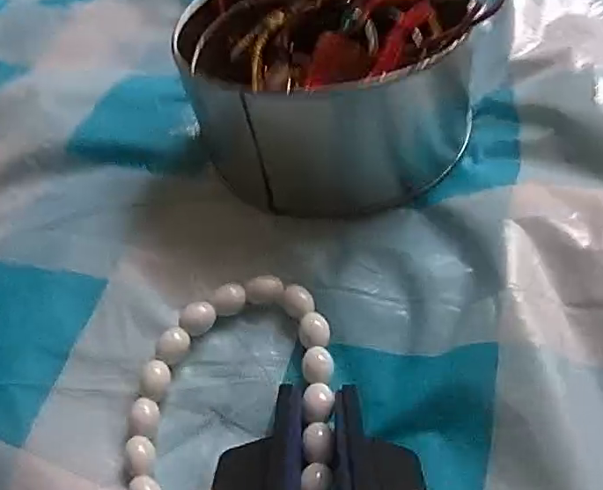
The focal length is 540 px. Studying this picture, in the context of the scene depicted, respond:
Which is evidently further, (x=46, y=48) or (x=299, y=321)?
(x=46, y=48)

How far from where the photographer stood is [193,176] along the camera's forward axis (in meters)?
0.187

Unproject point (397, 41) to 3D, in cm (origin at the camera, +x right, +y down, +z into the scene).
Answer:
(3.0, -6.5, 16.2)

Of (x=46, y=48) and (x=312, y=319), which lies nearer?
(x=312, y=319)

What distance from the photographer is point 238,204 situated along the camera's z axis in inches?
6.88

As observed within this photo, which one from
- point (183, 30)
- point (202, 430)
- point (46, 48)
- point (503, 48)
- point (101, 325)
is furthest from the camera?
point (46, 48)

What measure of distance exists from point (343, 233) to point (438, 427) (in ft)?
0.217

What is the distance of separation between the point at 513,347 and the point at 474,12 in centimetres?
10.2

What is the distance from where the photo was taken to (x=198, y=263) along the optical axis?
153 millimetres

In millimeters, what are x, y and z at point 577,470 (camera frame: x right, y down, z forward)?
(56, 45, 92)

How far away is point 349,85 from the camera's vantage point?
135 mm

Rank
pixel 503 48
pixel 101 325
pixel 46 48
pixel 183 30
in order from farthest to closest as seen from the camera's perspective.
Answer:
pixel 46 48 → pixel 503 48 → pixel 183 30 → pixel 101 325

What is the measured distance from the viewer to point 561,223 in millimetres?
129

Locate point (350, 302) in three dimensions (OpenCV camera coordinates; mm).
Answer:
(12, 14, 131)

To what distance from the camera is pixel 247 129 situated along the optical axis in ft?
0.501

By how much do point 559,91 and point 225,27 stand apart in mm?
116

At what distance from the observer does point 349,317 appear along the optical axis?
0.127 meters

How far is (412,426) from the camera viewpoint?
108 millimetres

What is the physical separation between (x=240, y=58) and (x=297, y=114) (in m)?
0.050

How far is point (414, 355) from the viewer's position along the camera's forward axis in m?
0.118

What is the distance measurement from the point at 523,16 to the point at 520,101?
0.055m

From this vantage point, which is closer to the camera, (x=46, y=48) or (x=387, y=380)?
(x=387, y=380)

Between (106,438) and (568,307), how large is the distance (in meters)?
0.113
